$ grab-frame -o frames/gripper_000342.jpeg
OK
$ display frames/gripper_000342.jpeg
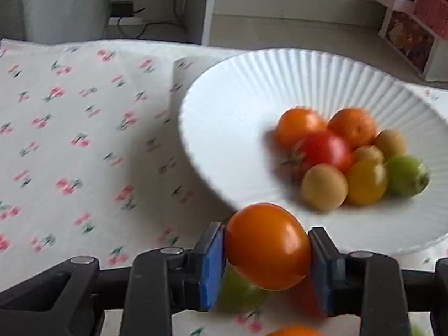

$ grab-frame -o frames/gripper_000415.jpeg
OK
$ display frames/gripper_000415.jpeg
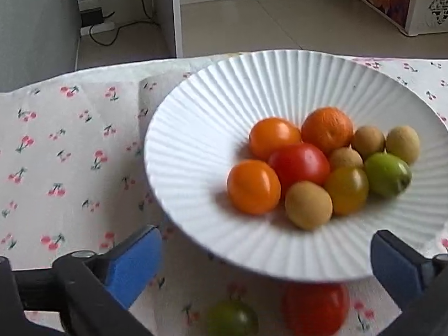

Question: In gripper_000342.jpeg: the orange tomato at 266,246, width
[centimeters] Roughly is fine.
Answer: 3 centimetres

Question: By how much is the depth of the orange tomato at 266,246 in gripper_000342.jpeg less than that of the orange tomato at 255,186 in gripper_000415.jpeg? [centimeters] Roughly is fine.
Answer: 10 centimetres

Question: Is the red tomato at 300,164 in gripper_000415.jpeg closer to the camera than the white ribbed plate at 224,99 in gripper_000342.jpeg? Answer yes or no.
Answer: yes

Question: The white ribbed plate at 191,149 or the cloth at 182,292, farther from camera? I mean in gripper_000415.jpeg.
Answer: the white ribbed plate

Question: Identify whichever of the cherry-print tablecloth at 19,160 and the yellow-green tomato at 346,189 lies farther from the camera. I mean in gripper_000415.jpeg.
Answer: the cherry-print tablecloth

